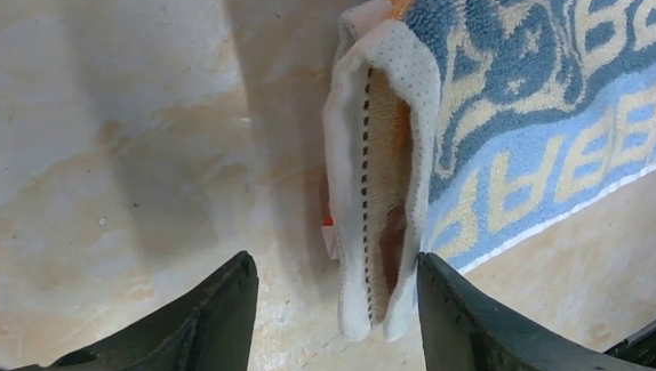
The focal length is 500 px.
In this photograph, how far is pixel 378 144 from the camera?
5.52 inches

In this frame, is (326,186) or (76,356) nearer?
(76,356)

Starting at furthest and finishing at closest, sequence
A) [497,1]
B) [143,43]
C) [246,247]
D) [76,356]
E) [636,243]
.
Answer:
1. [636,243]
2. [246,247]
3. [497,1]
4. [143,43]
5. [76,356]

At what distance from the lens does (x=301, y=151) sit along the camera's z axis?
0.525 feet

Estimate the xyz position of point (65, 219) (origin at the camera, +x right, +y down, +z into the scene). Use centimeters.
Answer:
(-7.0, 0.9, 13.1)

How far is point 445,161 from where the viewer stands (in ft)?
0.531

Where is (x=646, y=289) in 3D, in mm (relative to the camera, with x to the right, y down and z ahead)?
(266, 87, 402)

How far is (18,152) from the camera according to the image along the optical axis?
0.119 metres

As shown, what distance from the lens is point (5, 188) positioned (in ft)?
0.396

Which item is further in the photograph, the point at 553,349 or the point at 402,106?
the point at 402,106

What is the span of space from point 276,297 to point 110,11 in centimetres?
11.1

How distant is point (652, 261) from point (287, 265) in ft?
1.106

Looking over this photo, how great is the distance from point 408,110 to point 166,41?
66mm

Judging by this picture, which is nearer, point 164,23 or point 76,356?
point 76,356

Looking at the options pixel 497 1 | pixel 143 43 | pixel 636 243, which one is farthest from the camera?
pixel 636 243

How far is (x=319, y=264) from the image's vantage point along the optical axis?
18.7 cm

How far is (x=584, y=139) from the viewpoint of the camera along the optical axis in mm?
205

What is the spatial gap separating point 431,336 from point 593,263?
0.245m

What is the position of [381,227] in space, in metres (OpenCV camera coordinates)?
(0.017, 0.014, 0.156)

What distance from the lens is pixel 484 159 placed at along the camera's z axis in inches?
6.91

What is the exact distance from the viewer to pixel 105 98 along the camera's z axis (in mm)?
123

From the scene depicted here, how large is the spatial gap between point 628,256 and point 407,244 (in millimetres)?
268

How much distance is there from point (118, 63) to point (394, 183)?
82mm
